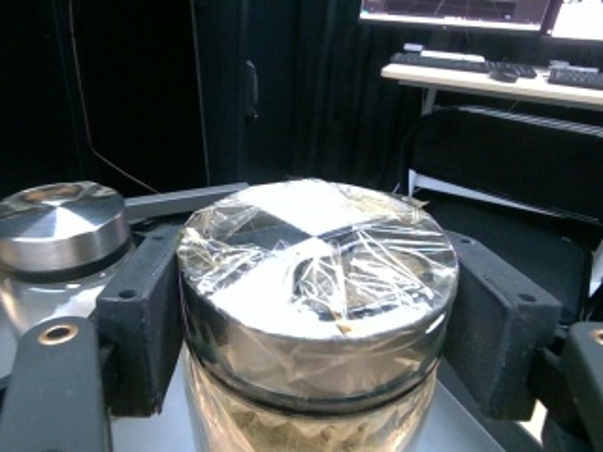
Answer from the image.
Pixel (0, 206) and pixel (185, 277): which one is nearer to the camera?
=> pixel (185, 277)
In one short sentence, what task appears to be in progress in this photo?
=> The gripper appears to be grasping a jar.
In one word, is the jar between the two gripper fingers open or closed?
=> Closed
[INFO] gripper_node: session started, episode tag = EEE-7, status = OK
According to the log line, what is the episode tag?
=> EEE-7
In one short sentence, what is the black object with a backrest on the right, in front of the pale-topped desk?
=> It is a chair.
